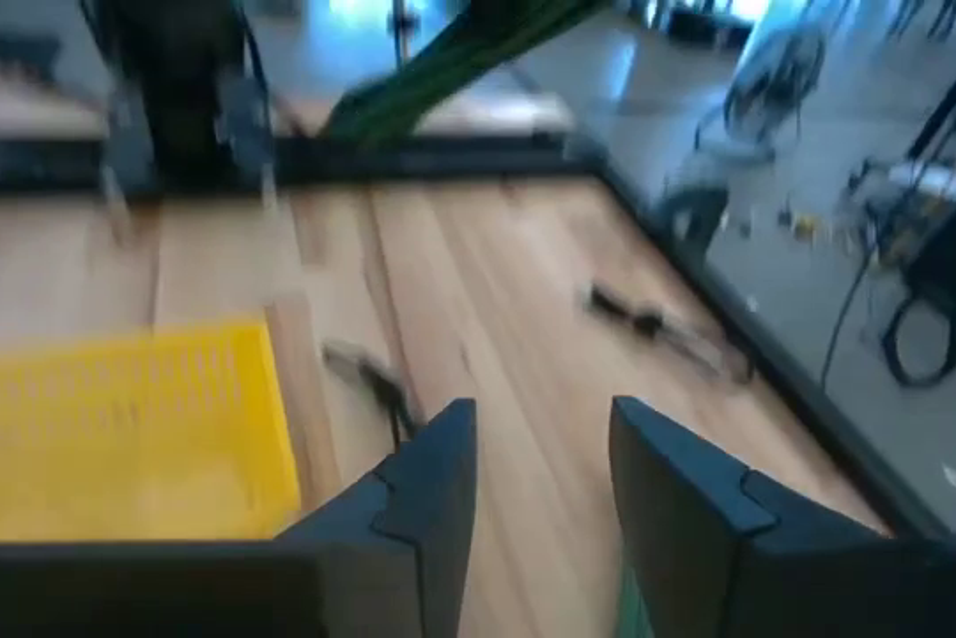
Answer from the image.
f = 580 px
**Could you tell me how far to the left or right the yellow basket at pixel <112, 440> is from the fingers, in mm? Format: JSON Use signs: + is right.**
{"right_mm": -204}

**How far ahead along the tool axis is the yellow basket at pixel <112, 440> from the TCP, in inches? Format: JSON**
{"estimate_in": 6.0}

